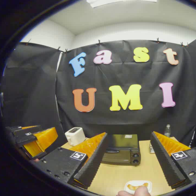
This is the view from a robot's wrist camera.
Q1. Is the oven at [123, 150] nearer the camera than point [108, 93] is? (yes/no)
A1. yes

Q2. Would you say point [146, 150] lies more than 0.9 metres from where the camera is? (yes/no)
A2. no

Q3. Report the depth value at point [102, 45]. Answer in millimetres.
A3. Depth: 978 millimetres.

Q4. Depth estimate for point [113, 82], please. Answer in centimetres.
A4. It's about 93.2 centimetres away.

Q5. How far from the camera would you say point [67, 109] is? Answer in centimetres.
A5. 100.3 centimetres from the camera.

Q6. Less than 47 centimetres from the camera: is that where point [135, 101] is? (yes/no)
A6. no

